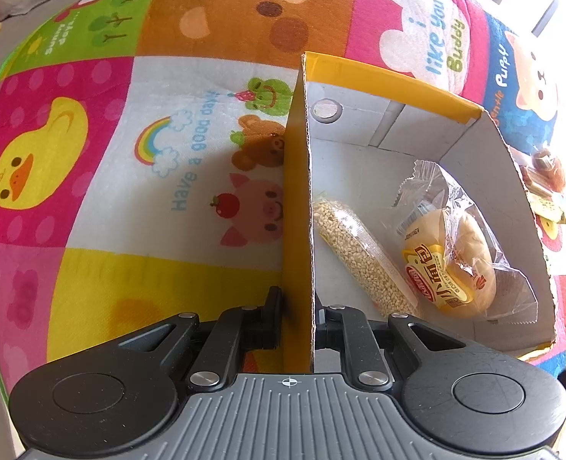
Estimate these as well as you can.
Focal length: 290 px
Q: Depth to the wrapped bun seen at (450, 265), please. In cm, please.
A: 12.9
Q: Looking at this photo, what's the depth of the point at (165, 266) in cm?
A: 16.4
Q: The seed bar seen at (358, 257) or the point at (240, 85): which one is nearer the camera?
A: seed bar seen at (358, 257)
